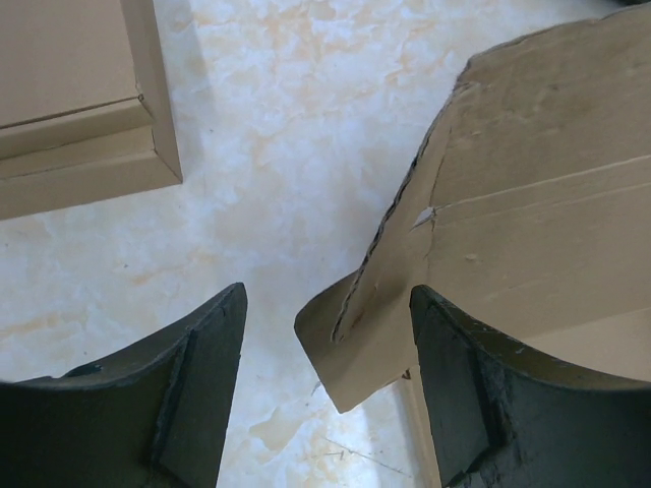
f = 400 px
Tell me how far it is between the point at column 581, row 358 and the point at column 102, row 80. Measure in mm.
404 mm
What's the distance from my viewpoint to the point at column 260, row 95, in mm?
379 mm
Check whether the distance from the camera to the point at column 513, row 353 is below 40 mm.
No
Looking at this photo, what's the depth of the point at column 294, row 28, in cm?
39.7 cm
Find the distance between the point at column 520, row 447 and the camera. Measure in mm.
66 mm
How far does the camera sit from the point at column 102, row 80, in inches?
10.8 in
